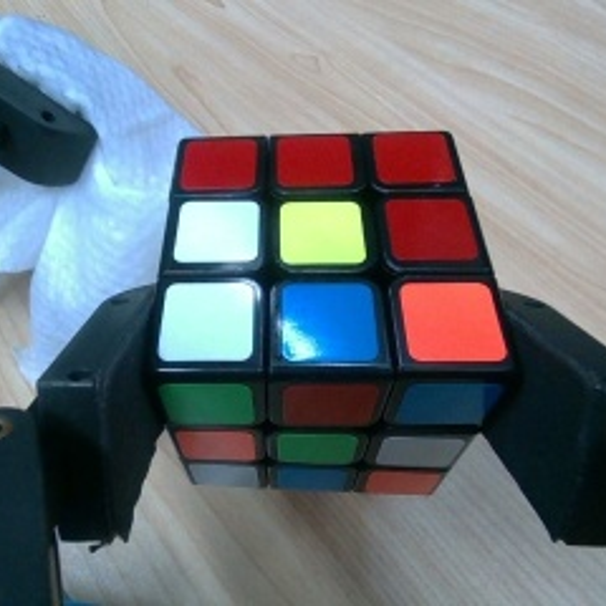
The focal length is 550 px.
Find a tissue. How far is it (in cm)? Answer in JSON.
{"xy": [77, 233], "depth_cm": 14.1}
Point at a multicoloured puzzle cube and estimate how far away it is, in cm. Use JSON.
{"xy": [334, 364], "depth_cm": 7.1}
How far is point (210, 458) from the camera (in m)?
0.097
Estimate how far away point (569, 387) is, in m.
0.065
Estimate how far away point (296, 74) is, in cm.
28.1
